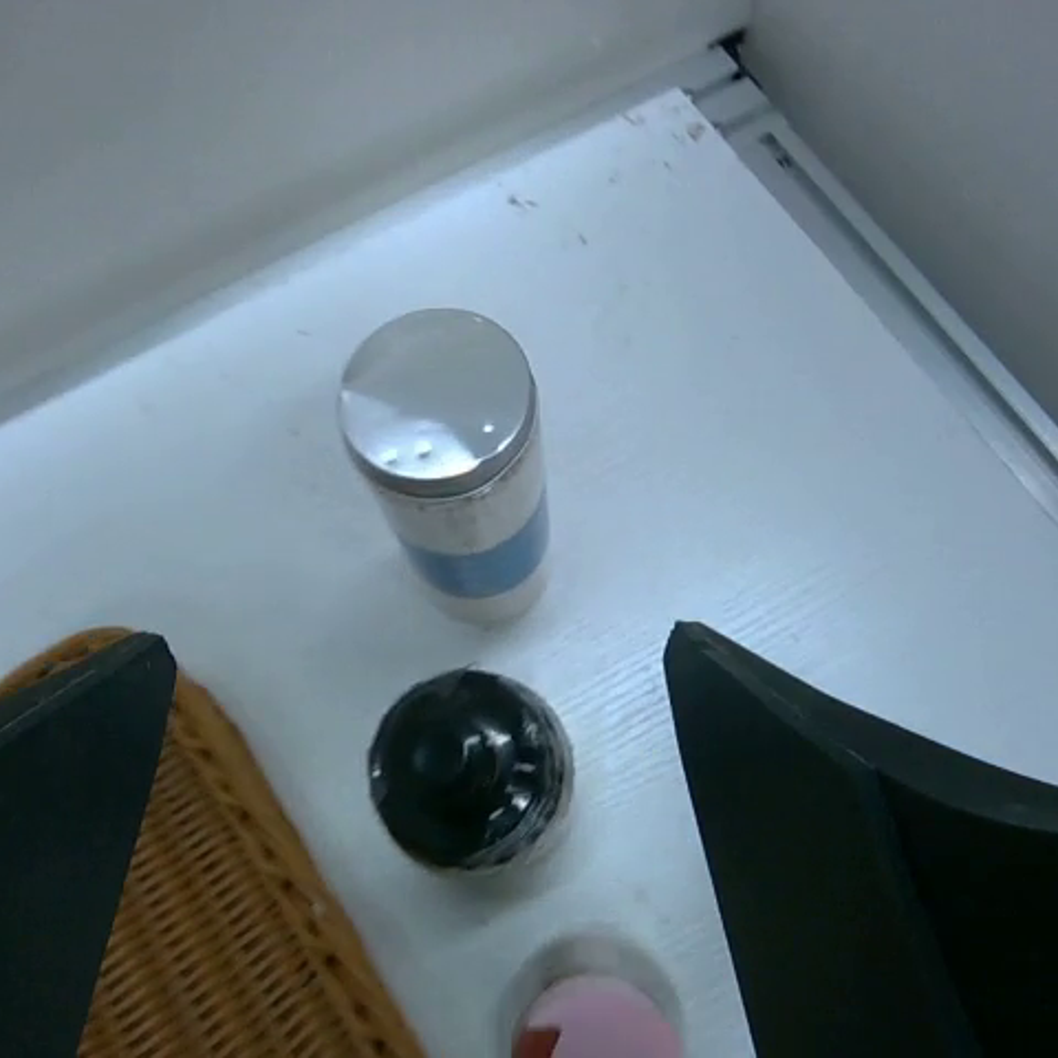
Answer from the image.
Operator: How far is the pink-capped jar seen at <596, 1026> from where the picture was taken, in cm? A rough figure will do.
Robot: Approx. 23 cm
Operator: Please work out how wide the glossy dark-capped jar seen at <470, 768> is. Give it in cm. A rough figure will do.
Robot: Approx. 6 cm
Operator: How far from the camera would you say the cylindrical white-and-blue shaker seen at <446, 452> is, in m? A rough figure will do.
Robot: Approx. 0.25 m
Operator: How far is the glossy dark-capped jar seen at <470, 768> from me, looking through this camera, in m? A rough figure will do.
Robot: Approx. 0.24 m
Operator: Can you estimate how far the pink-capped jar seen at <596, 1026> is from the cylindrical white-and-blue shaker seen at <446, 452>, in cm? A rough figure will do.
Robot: Approx. 16 cm
